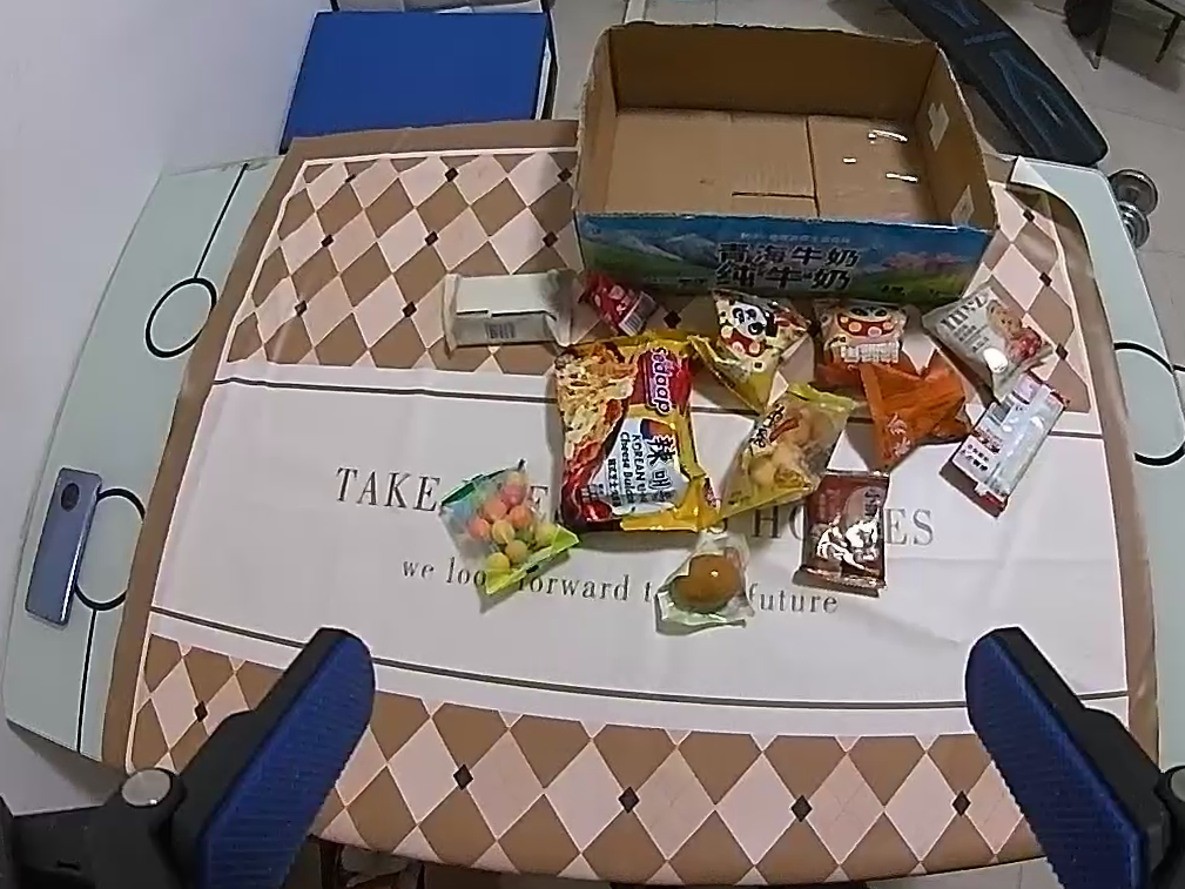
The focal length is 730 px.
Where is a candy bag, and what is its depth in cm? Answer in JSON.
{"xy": [505, 529], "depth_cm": 51.5}
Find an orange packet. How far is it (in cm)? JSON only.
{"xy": [910, 405], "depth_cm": 53.8}
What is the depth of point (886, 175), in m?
0.651
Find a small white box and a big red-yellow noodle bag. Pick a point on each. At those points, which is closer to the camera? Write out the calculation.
Small white box: at (505, 311), depth ≈ 58.3 cm
Big red-yellow noodle bag: at (634, 446), depth ≈ 52.4 cm
Compare the depths: 52.4 < 58.3
Closer to the camera: big red-yellow noodle bag
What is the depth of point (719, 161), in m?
0.660
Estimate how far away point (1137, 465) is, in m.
0.528
